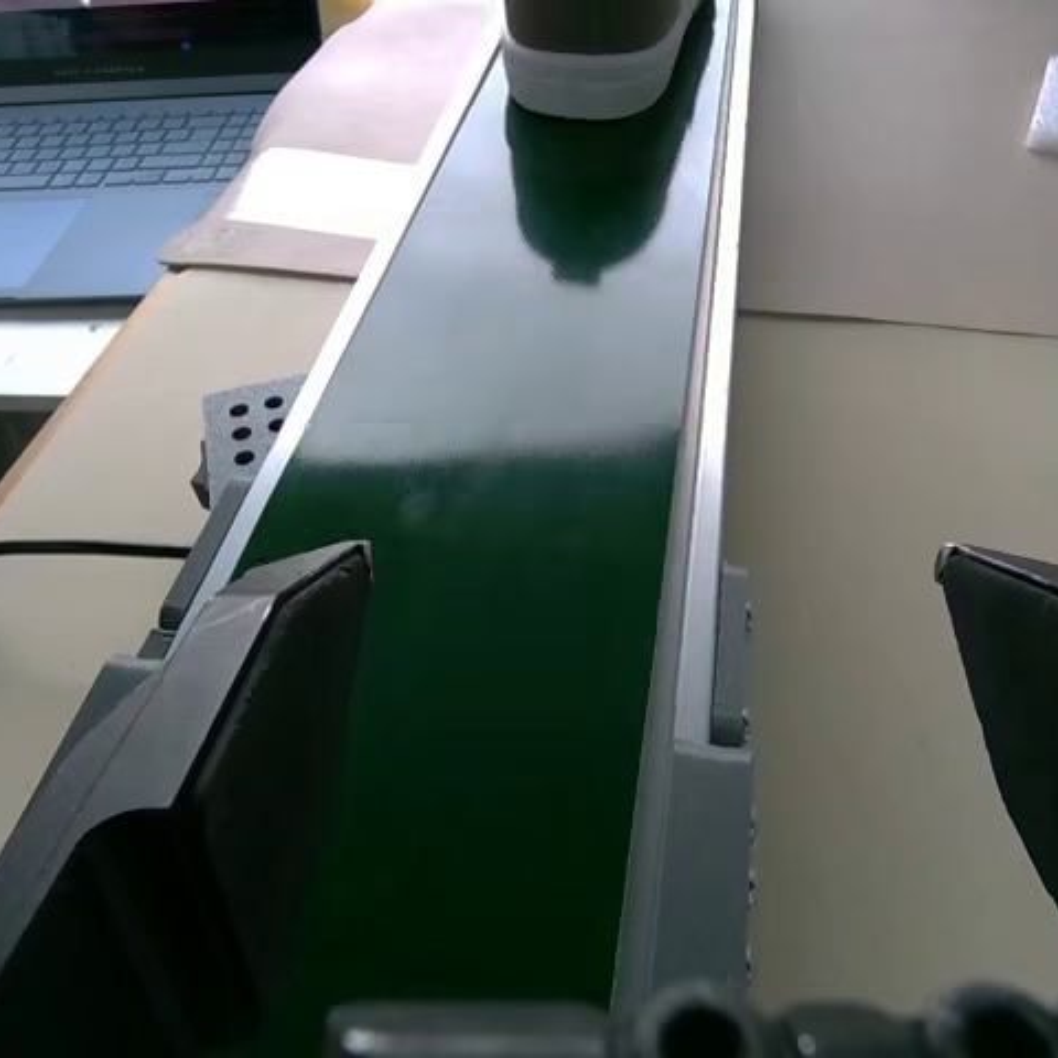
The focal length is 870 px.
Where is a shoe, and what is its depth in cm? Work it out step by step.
Position in the image: (594, 60)
Edge pixels: (505, 60), (675, 60)
Apparent size = 675 - 505 = 170 px
Actual size ≈ 5.2 cm
Depth = focal length * actual size / apparent size = 870 * 5.2 / 170 = 26.6 cm
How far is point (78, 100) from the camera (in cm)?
52.4
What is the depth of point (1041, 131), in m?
0.369
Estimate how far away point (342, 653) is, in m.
0.092
